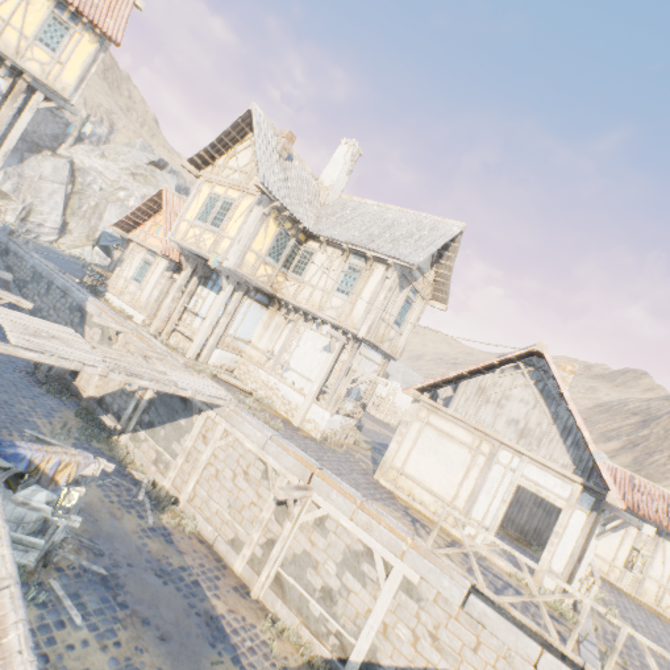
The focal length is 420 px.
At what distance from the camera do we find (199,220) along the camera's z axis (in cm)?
1650

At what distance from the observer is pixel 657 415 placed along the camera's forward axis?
67.8 m

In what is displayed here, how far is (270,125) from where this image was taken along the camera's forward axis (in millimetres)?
16432

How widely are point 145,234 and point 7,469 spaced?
17123 millimetres

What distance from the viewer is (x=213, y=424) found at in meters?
13.3

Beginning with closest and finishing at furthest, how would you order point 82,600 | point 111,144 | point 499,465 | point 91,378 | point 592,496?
1. point 82,600
2. point 592,496
3. point 499,465
4. point 91,378
5. point 111,144

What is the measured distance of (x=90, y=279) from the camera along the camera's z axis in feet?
75.9

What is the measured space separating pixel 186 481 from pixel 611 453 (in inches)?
2519

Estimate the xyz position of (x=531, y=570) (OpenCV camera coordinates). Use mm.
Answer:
(5873, 7019, 13382)

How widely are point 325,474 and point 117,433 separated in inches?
324

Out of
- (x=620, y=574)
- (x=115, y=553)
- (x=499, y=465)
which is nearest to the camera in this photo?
(x=115, y=553)

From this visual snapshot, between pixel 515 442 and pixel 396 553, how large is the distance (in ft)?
16.5

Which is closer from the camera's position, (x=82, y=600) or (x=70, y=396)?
(x=82, y=600)

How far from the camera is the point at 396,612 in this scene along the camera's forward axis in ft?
31.7

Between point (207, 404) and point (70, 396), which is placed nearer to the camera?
point (207, 404)

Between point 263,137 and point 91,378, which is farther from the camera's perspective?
point 91,378

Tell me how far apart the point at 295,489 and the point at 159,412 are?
659 cm

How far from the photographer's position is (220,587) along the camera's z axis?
10634 millimetres

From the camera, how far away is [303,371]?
1677cm

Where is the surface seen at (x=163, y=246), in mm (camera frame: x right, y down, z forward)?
(-7674, -3998, 18382)

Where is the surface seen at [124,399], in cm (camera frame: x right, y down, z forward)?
(-780, 232, 1554)

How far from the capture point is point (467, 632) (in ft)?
29.5

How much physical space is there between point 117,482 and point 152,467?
1372 mm
